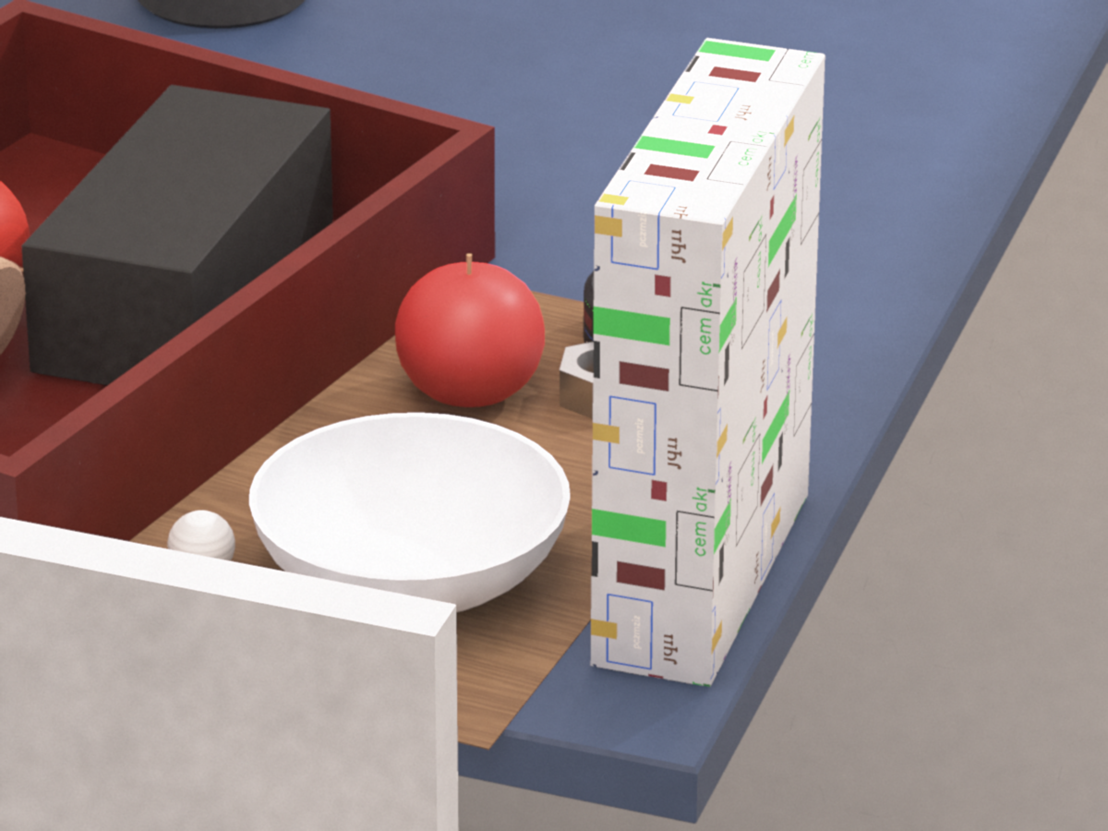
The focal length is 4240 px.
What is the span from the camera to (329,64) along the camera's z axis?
7.818 feet

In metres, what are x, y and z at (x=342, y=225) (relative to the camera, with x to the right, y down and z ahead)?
(-0.102, -0.092, 2.052)

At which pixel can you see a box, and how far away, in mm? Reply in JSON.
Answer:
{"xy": [173, 227], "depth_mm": 2048}

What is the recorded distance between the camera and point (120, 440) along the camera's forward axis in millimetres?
1915

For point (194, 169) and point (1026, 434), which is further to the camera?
point (1026, 434)

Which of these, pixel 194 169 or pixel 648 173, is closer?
pixel 648 173

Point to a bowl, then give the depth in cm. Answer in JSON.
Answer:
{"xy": [412, 506], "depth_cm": 195.5}

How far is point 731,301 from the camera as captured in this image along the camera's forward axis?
5.793 ft

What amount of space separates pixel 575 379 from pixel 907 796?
3.569 ft

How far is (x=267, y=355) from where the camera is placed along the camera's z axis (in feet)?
6.591

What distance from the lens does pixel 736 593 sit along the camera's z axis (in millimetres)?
1863

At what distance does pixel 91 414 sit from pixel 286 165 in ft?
0.855

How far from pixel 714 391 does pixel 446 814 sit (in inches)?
15.35

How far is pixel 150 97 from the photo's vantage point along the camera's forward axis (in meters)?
2.242

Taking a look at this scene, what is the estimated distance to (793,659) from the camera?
3.210 m

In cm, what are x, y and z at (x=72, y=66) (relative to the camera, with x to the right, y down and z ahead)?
(-25.6, -18.6, 226.1)

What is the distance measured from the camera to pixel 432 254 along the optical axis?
2.124 metres

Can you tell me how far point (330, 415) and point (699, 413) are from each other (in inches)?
12.48

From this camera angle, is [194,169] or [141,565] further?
[194,169]
